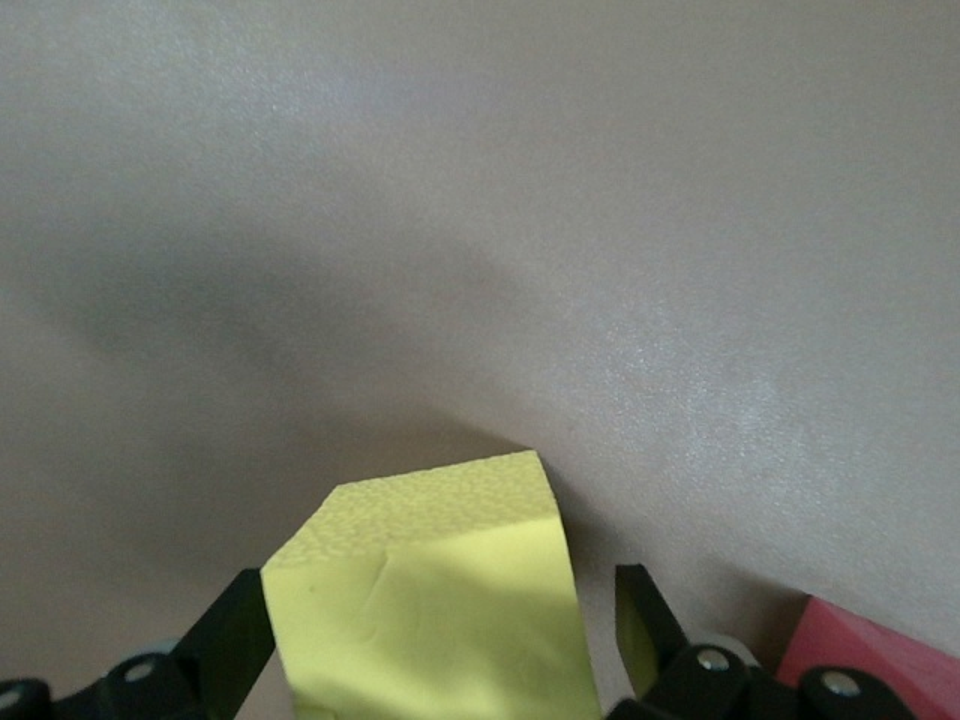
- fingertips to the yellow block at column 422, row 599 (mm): 55
